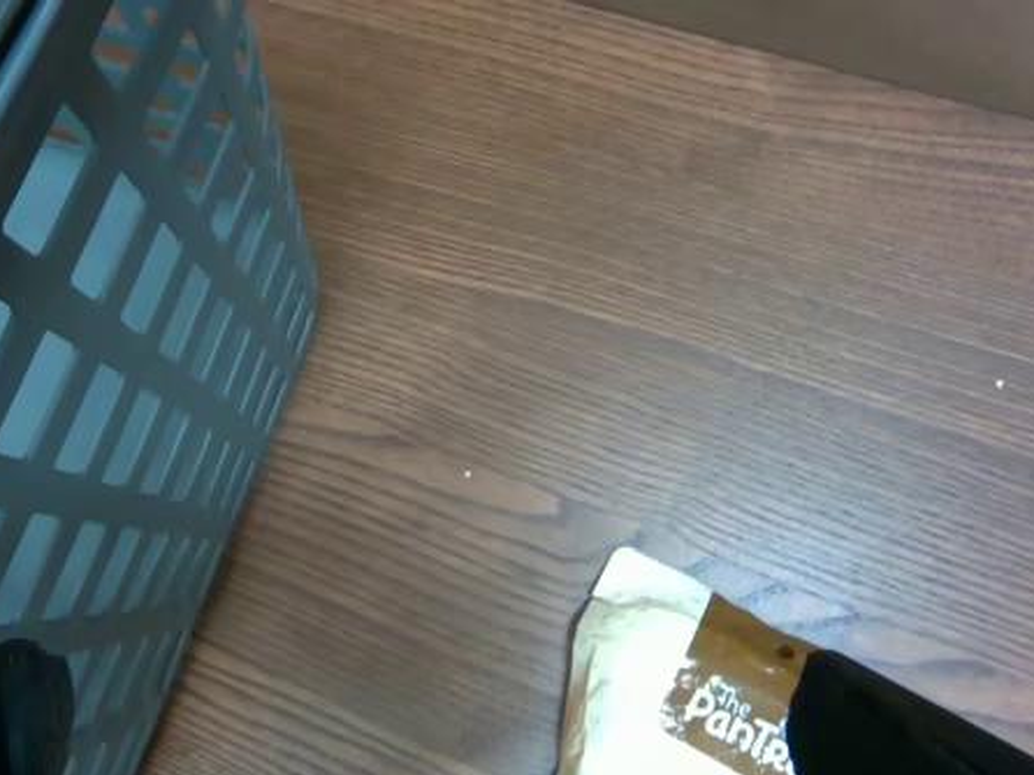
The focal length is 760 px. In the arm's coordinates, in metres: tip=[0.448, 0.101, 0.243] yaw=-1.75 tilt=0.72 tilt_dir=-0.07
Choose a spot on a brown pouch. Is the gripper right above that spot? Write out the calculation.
Brown pouch: at (673, 757)
Spot straight below the gripper: (468, 639)
Error right in the image ≈ 0.080 m
Error up in the image ≈ -0.042 m
Image right, in the arm's axes = (cos(yaw), sin(yaw)) = (cos(-1.75), sin(-1.75)) = (-0.178, -0.984)
Image up, in the arm's axes = (-sin(yaw), cos(yaw)) = (0.984, -0.178)
Move = error right × image right + error up × image up = 0.080 × (-0.178, -0.984) + (-0.042) × (0.984, -0.178) = (-0.056, -0.071) m
Target = tip + move = (0.448, 0.101) + (-0.056, -0.071) = (0.392, 0.030) m
Length of the move = √((-0.056)² + (-0.071)²) = 0.090 m
Lined up (within 0.02 m)? 0.090 ≥ 0.02, so no
